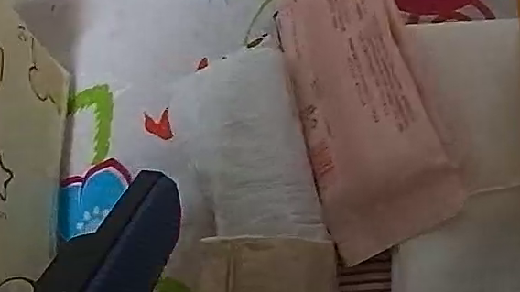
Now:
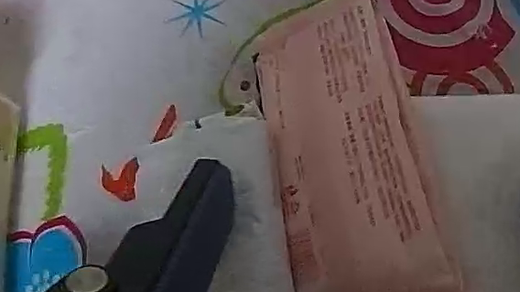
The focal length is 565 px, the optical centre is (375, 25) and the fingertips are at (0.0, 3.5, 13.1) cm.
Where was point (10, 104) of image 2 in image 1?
[61, 70]
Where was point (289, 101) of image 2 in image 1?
[303, 37]
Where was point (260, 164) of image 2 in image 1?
[279, 85]
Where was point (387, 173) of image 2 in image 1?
[385, 79]
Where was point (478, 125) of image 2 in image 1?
[462, 41]
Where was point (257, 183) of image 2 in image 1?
[278, 101]
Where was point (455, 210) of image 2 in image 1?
[445, 107]
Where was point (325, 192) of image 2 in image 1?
[336, 103]
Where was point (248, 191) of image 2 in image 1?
[271, 108]
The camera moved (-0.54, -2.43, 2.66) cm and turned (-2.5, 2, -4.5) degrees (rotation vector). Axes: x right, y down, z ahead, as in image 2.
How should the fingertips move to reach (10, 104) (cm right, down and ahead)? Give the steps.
Same point in image 1: (61, 70)
Lens distortion: too large to triangulate
Estimated depth ≈ 13.9 cm
Right of the camera ≈ -10.7 cm
Down from the camera ≈ 2.3 cm
Offset = (right, down, depth) − fingertips = (-10.7, 2.3, 13.9) − (0.0, 3.5, 13.1) = (-10.7, -1.2, 0.8) cm
Between the fingers? no
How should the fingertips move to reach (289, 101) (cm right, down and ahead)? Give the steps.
Same point in image 1: (303, 37)
Lens distortion: small
With the camera's turn undone = (303, 37) rotated by (2.5, -2, 4.5) degrees = (283, 6)
Shift in y = 6 − 101 = -95 px
Pixels from centre = 6 − 25 = -19 px
Depth = (focal length × move down − pixels from centre × move ahead) ÷ shift = (565 × (-2.43) − (-19) × 2.66) ÷ (-95) = (-1372.95 − (-50.54)) ÷ (-95) = -1322.41 ÷ (-95) = 13.9 cm
Right of the camera = (x − centre x) × depth ÷ focal length = (289 − 375) × 13.9 ÷ 565 = -2.1 cm
Down from the camera = (y − centre y) × depth ÷ focal length = (101 − 25) × 13.9 ÷ 565 = 1.9 cm
Offset = (right, down, depth) − fingertips = (-2.1, 1.9, 13.9) − (0.0, 3.5, 13.1) = (-2.1, -1.6, 0.8) cm
Between the fingers? maybe
